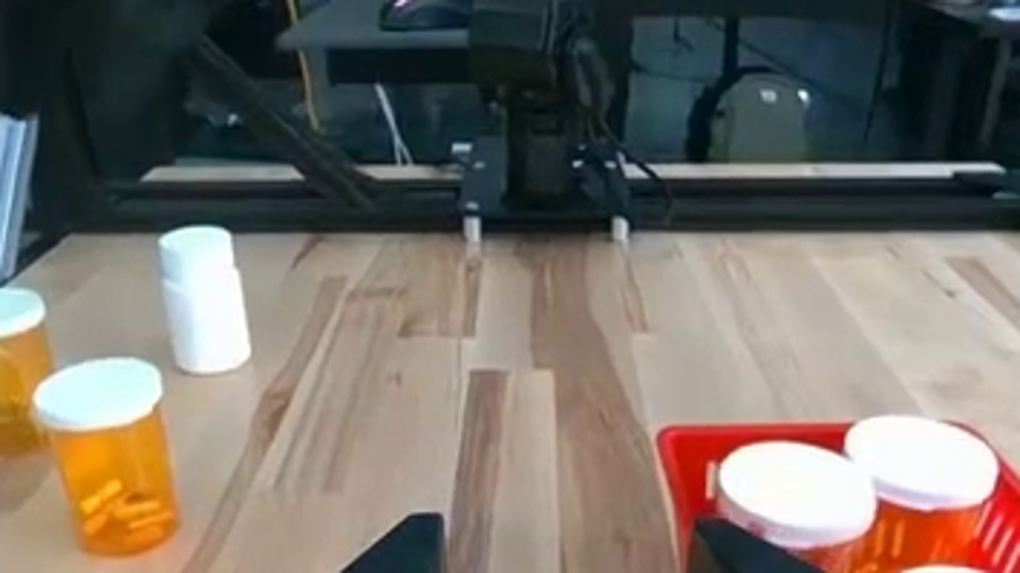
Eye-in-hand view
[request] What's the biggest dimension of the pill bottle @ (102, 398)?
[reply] Approx. 7.6 cm.
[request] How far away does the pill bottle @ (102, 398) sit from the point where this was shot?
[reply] Approx. 34.2 cm.
